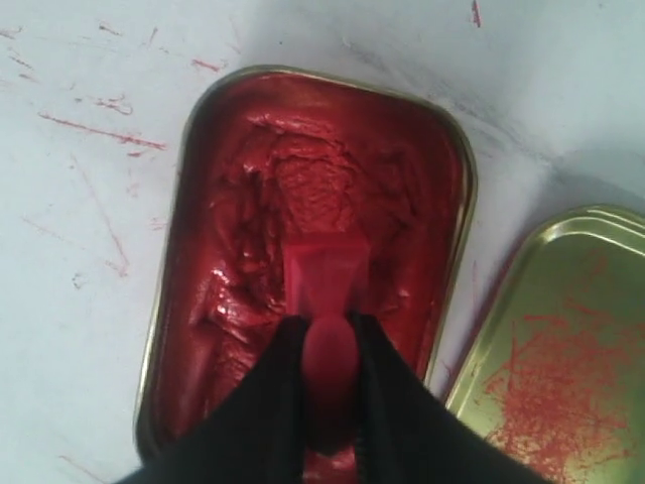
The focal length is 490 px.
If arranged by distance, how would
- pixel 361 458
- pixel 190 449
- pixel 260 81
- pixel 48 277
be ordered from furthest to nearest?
pixel 48 277
pixel 260 81
pixel 361 458
pixel 190 449

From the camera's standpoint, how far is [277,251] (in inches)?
6.11

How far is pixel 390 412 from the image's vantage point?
7.7cm

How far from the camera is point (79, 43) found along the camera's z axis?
153mm

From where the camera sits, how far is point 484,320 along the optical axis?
0.539ft

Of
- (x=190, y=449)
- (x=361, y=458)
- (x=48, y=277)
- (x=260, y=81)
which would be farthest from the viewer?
(x=48, y=277)

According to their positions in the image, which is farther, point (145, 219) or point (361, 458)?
point (145, 219)

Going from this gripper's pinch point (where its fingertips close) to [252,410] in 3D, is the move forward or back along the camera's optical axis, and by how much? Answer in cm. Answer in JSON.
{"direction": "back", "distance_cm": 4.3}

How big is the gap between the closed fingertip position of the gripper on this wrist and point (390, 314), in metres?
0.04

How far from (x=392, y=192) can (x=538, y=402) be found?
90 mm

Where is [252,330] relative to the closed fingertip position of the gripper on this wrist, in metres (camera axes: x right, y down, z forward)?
(-0.023, 0.003, 0.036)

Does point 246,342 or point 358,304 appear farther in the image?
point 246,342

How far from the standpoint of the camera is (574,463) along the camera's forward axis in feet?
0.57

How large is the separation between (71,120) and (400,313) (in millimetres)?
119

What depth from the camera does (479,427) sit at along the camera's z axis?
17.2 cm

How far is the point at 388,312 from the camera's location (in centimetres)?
15.3

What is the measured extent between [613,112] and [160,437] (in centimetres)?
17.2

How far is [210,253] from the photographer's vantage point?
14.8 centimetres

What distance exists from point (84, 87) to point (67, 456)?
0.410 ft

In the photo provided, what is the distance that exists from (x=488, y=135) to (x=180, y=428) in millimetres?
132

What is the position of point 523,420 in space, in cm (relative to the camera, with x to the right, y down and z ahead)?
(6.9, 6.9, 17.2)

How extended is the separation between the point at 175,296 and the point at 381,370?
81mm

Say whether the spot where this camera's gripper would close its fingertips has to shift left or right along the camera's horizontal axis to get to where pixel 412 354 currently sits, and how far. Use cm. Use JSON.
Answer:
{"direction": "right", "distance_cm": 2.6}

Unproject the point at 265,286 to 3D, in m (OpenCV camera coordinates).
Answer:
(-0.018, 0.021, 0.155)

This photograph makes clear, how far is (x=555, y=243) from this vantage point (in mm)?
163

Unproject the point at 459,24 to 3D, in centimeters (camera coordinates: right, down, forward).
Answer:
(4.2, -6.0, 15.4)

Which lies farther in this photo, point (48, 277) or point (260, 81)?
point (48, 277)
